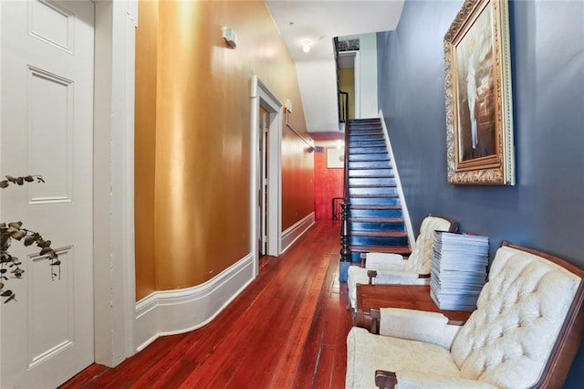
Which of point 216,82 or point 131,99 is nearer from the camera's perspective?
point 131,99

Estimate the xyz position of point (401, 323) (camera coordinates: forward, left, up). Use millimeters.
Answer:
(1367, -549, -650)

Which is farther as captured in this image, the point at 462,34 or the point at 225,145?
the point at 225,145

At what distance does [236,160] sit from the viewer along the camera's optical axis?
2936 mm

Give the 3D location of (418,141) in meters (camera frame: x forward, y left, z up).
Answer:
(2.91, -1.35, 0.57)

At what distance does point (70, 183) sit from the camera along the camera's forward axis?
1.59 metres

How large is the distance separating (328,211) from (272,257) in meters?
5.25

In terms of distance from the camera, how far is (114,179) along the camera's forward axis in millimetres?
1699

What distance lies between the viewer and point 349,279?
223 centimetres

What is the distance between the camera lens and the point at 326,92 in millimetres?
6414

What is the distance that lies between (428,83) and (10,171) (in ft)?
9.97

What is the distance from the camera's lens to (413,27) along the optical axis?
3.09 meters

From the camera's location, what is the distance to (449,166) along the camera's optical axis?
197cm

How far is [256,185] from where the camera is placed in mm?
3490

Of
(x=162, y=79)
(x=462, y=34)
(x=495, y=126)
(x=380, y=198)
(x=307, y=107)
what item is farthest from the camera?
(x=307, y=107)

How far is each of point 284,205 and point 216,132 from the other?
2.51 m

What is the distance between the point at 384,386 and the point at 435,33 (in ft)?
8.71

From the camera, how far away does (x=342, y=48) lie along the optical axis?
7941mm

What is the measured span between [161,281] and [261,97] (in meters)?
2.64

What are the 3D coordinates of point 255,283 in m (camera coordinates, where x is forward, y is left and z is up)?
(3.20, 0.44, -1.05)

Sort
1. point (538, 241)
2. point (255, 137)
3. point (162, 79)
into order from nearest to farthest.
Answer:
point (538, 241), point (162, 79), point (255, 137)

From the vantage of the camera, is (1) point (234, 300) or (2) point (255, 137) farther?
(2) point (255, 137)

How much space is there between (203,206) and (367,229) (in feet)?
7.48
